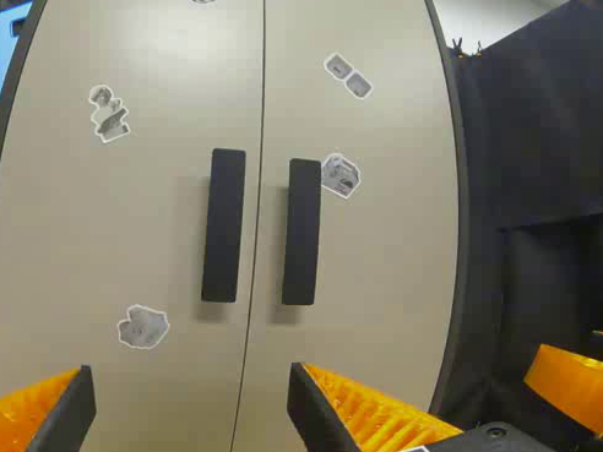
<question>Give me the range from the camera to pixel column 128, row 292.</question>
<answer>299 millimeters</answer>
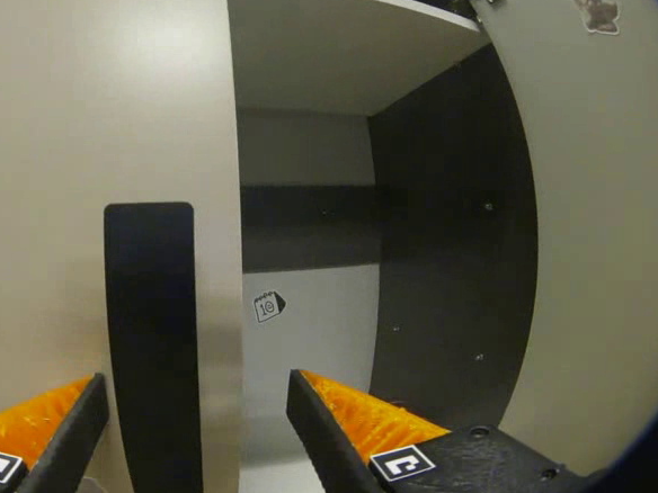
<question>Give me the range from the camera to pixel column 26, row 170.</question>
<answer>100 millimeters</answer>
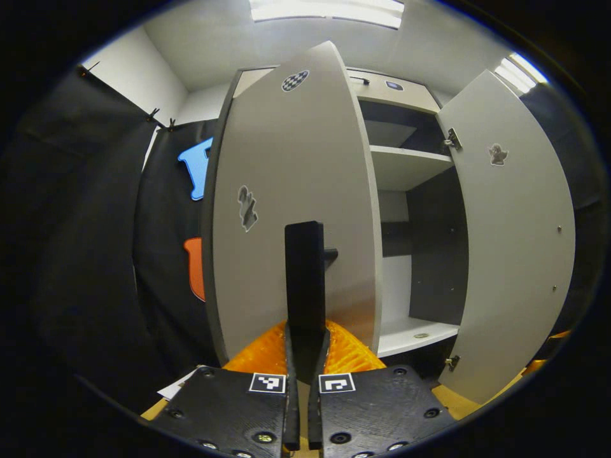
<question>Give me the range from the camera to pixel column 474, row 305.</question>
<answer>255 millimeters</answer>
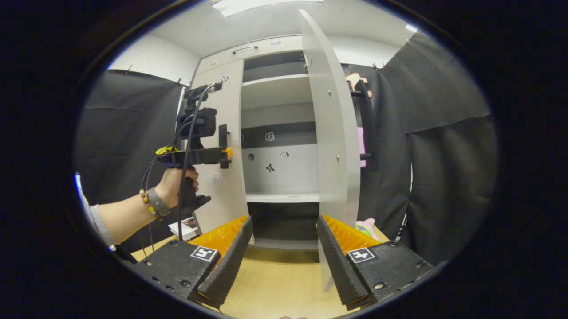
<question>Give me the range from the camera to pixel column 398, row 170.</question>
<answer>815 millimeters</answer>
